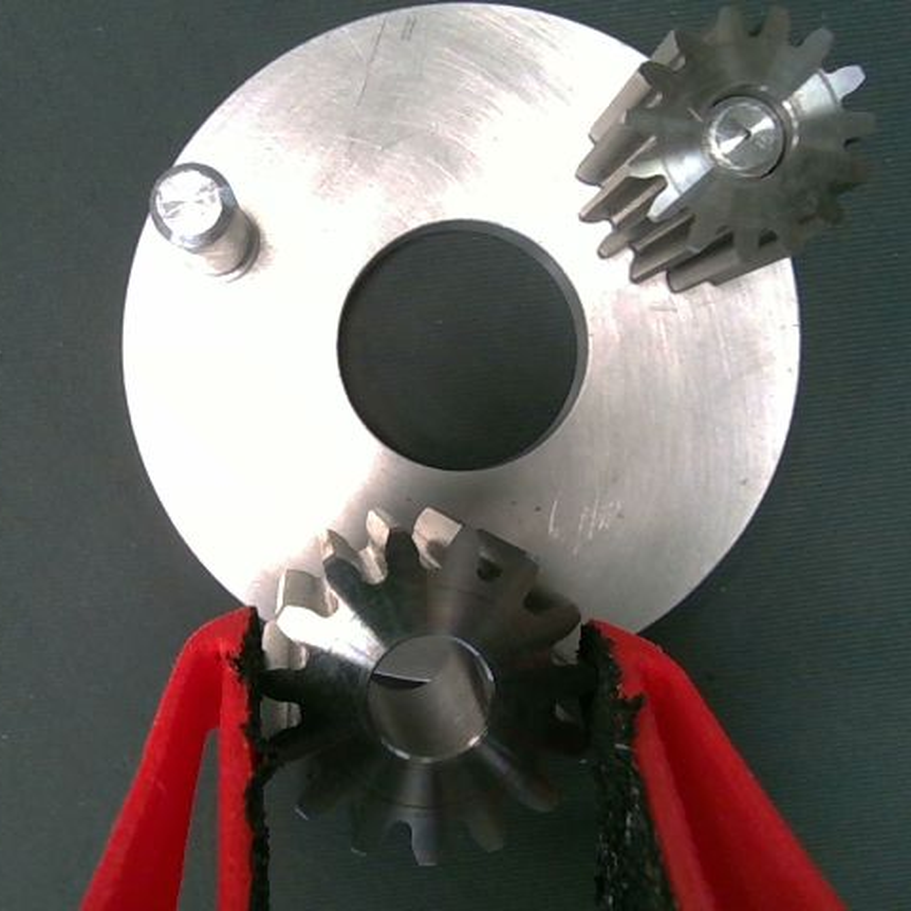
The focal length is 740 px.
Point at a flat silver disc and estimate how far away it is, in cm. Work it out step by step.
Location: (676, 458)
Edges: (128, 294), (799, 329)
Size in the image = sqrt((799 - 128)^2 + (329 - 294)^2) = 672 px
Actual size ≈ 13.4 cm
Distance = focal length * actual size / size in the image = 740 * 13.4 / 672 = 14.8 cm
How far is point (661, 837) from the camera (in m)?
0.07
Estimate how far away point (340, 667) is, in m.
0.09
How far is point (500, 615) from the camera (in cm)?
8.9
